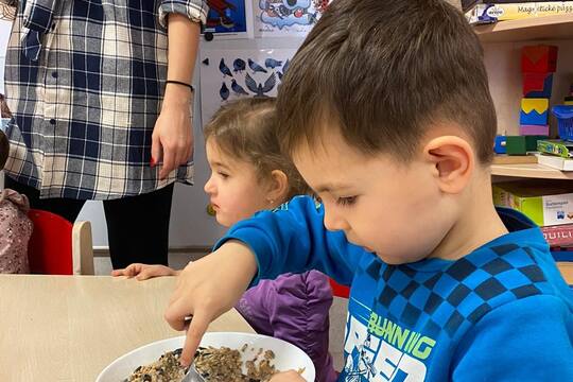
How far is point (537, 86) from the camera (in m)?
1.87
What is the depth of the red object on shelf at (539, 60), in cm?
184.8
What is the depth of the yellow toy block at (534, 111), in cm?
185.7
